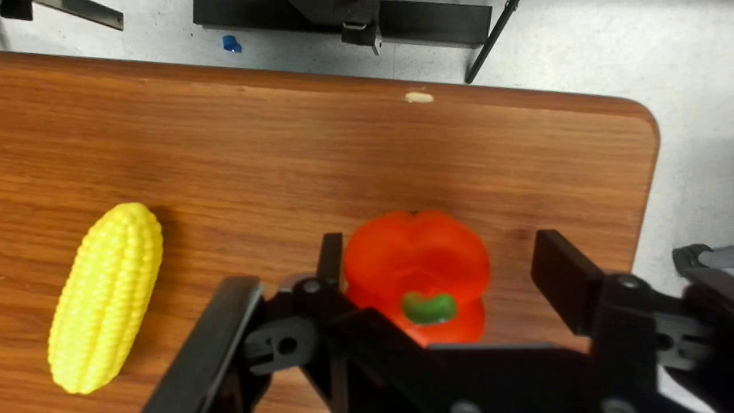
Question: What depth would a depth sensor at the camera report for the point at (106, 326)?
a: 12.0 inches
b: 20.6 inches
c: 7.0 inches
d: 35.4 inches
Answer: c

Question: For my depth test, please say which of the green stem at pixel (429, 308) and the corn at pixel (105, 299) is the farther object.
a: the green stem
b: the corn
Answer: b

Question: Need depth of the pepper at pixel (418, 264) from the camera.
a: 1.8 inches
b: 3.1 inches
c: 5.4 inches
Answer: c

Question: how far is it the green stem at pixel (429, 308) to the pepper at pixel (418, 264)
a: 0.6 inches
b: 2.0 inches
c: 3.8 inches
d: 1.1 inches
Answer: a

Question: Depth check: is the point at (228, 29) in front of the point at (32, 55) from the camera's point of view?
a: No
b: Yes
Answer: a

Question: Distance of the point at (495, 336) from the lens?
a: 12.0 inches
b: 18.9 inches
c: 29.8 inches
d: 7.6 inches
Answer: d

Question: I want to know how far the point at (368, 57) is from the camera.
a: 36.1 inches
b: 22.8 inches
Answer: a

